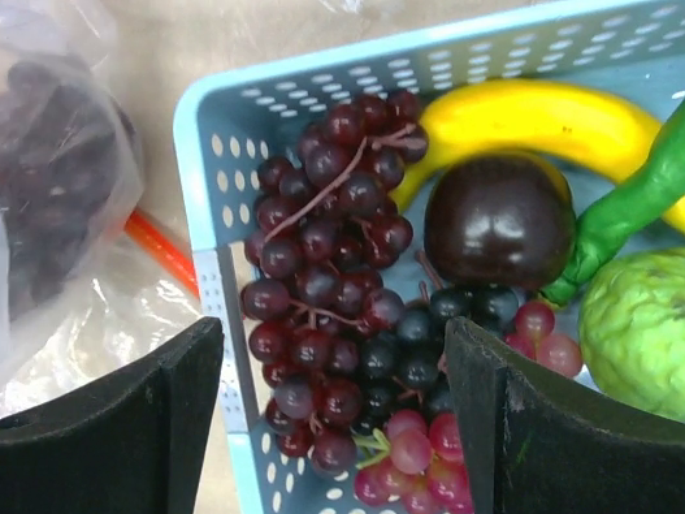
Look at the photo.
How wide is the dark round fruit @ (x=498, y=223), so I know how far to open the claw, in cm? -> Approximately 5.9 cm.
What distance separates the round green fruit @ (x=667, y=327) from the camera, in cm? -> Approximately 18.4 cm.
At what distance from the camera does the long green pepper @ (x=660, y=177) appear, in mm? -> Approximately 187 mm.
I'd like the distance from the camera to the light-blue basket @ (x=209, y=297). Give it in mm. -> Approximately 208 mm.
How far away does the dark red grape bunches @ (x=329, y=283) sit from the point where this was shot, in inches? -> Approximately 8.5 in.
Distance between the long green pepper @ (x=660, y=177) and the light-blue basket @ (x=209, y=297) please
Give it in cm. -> Approximately 17.9 cm.
